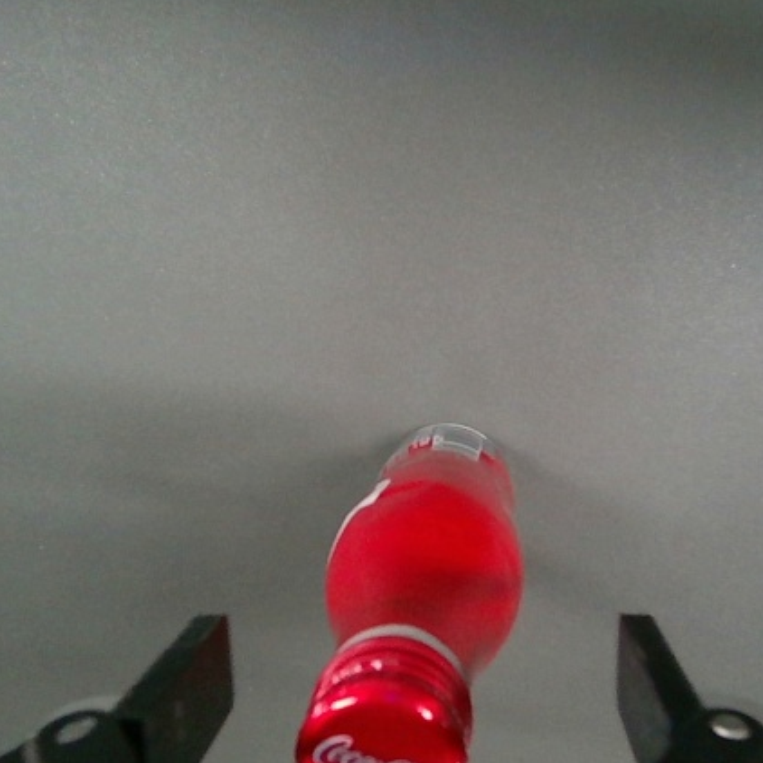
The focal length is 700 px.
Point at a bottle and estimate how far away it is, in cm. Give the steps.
Position in the image: (425, 572)
Endpoints: (328, 612), (501, 642)
Span in the image = sqrt((501 - 328)^2 + (642 - 612)^2) = 176 px
True span ≈ 4.1 cm
Depth = focal length * true span / span in the image = 700 * 4.1 / 176 = 16.3 cm
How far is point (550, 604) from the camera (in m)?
0.299
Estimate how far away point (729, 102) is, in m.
0.278
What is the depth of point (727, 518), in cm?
29.5
